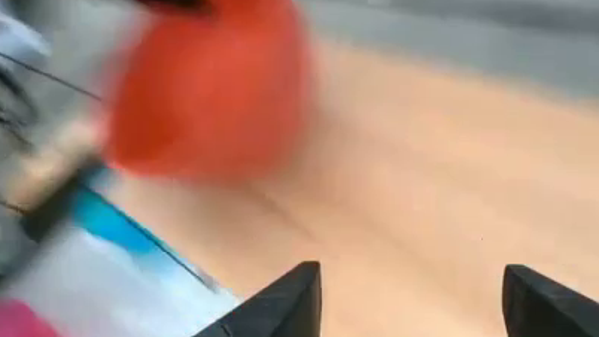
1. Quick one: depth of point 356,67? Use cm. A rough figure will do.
36
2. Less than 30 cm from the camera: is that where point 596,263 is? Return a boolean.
true
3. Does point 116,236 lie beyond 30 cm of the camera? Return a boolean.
true
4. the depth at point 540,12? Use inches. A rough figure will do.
61
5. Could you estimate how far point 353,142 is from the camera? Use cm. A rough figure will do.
32
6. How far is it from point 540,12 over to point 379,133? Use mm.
1539
